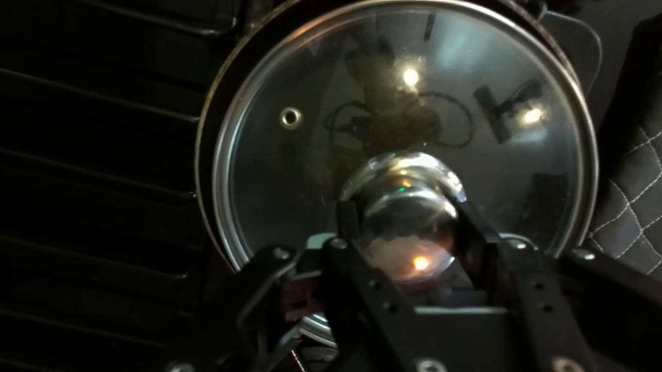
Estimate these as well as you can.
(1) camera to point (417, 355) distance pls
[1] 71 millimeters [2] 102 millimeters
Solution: 1
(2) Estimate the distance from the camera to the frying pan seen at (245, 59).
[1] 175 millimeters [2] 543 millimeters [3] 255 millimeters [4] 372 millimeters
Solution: 1
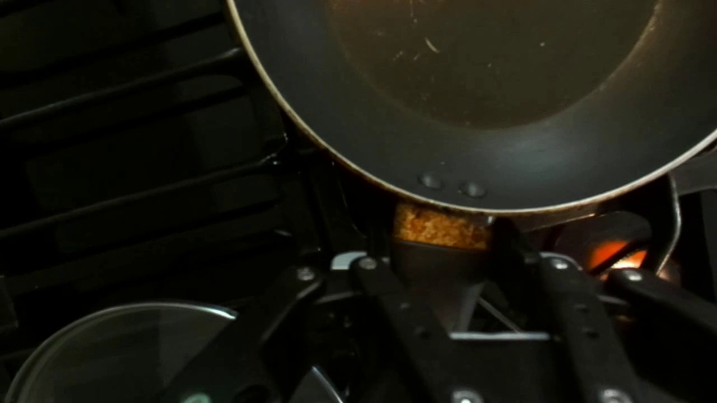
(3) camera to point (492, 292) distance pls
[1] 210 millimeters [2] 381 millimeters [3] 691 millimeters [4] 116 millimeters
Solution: 1
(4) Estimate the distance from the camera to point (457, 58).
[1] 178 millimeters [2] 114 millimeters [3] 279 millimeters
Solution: 1
